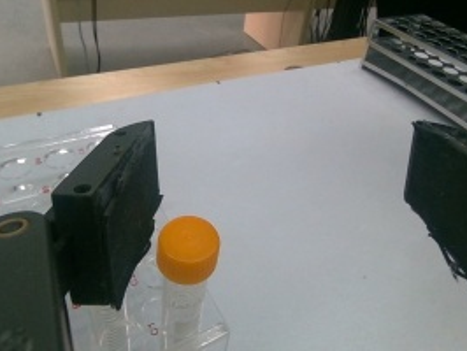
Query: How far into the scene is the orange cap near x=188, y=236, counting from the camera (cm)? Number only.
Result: 12.8
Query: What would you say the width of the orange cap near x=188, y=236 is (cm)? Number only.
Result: 1.9
